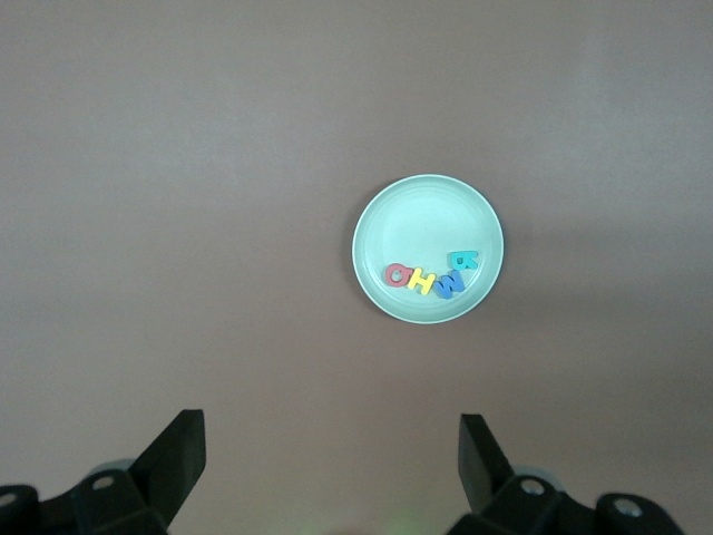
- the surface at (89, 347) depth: 25 in
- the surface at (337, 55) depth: 22 in
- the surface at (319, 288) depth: 24 in
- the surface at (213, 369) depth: 25 in
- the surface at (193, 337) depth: 25 in
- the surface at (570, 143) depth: 22 in
